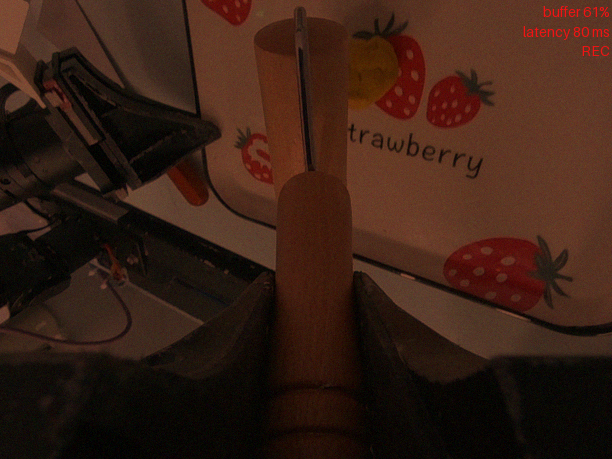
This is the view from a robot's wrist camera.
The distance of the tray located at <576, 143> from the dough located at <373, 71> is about 12.6 cm.
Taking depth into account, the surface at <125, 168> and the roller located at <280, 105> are 19.5 cm apart.
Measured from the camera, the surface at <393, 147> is 29.5 cm away.
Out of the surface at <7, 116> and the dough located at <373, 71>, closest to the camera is the dough located at <373, 71>.
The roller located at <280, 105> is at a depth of 17.5 cm.
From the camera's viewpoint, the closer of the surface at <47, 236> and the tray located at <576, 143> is the tray located at <576, 143>.
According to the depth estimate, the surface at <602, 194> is 24.2 cm from the camera.
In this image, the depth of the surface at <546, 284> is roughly 29.2 cm.
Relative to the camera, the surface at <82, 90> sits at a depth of 29.3 cm.
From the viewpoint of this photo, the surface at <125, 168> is 32.1 cm away.
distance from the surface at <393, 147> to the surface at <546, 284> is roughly 14.9 cm
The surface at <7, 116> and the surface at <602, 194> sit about 40.5 cm from each other.
